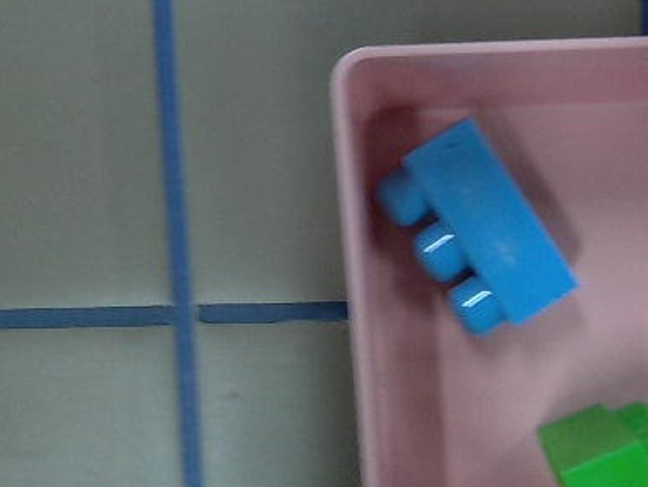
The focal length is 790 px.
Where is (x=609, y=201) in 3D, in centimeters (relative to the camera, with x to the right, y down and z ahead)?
(14.8, -2.2, 39.7)

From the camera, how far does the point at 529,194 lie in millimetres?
400

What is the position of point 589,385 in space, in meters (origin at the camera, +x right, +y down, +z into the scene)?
(0.138, 0.074, 0.402)

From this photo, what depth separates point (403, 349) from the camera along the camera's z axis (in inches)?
15.98

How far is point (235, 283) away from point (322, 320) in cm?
4.9

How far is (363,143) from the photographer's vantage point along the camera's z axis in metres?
0.394

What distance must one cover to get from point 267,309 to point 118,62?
14.7 centimetres

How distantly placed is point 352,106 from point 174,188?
0.125 meters

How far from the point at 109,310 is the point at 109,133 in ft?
0.298

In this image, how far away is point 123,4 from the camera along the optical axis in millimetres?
412

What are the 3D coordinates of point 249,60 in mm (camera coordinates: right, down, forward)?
(-38, -94, 409)

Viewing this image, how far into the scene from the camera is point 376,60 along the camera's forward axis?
30.3 cm

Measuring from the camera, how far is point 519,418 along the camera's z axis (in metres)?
0.405

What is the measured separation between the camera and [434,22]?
1.321 ft

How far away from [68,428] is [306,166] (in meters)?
0.183

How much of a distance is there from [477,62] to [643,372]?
19.6cm

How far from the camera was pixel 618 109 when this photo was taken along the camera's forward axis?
0.394 metres

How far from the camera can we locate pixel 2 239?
1.377 feet
